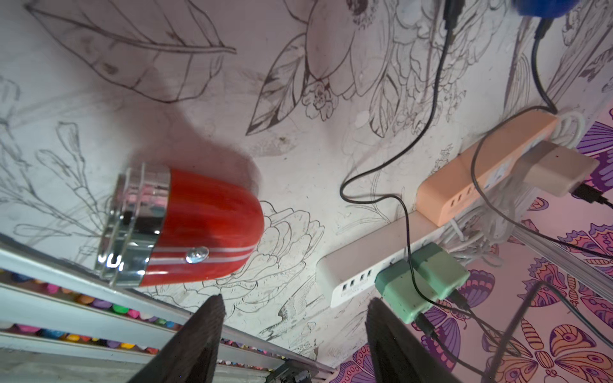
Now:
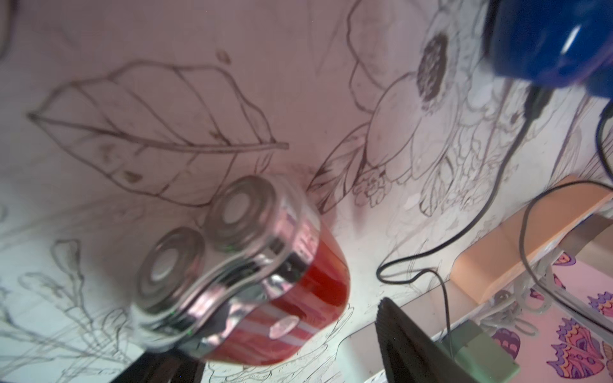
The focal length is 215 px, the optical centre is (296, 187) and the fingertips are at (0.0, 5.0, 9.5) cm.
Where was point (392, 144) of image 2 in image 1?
[331, 57]
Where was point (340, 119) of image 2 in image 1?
[278, 27]
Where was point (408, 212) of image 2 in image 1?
[360, 130]
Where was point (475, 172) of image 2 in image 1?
[420, 94]
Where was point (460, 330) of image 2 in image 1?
[422, 250]
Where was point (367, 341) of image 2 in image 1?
[340, 263]
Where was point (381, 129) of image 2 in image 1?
[318, 40]
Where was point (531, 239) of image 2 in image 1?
[481, 163]
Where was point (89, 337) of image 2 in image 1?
[96, 218]
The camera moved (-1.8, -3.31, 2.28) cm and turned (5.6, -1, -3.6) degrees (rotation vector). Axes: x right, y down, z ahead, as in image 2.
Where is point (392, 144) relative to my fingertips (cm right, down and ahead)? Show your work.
Same point in image 1: (331, 57)
Lens distortion: small, but non-square pixels can throw off triangulation
Depth ≈ 9.4 cm
Right of the camera = (x - centre x) * depth / focal length = (392 - 296) * 9.4 / 215 = 4.2 cm
Down from the camera = (y - centre y) * depth / focal length = (144 - 187) * 9.4 / 215 = -1.9 cm
From the fingertips = (right, down, depth) - fingertips = (4.2, -1.9, 9.4) - (0.0, 5.0, 9.5) = (4.2, -6.9, -0.1) cm
Between the fingers? no
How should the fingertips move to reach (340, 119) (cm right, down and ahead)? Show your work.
Same point in image 1: (278, 27)
Lens distortion: small, but non-square pixels can throw off triangulation
Depth ≈ 7.7 cm
Right of the camera = (x - centre x) * depth / focal length = (340 - 296) * 7.7 / 215 = 1.6 cm
Down from the camera = (y - centre y) * depth / focal length = (119 - 187) * 7.7 / 215 = -2.4 cm
From the fingertips = (right, down, depth) - fingertips = (1.6, -2.4, 7.7) - (0.0, 5.0, 9.5) = (1.6, -7.4, -1.8) cm
Between the fingers? no
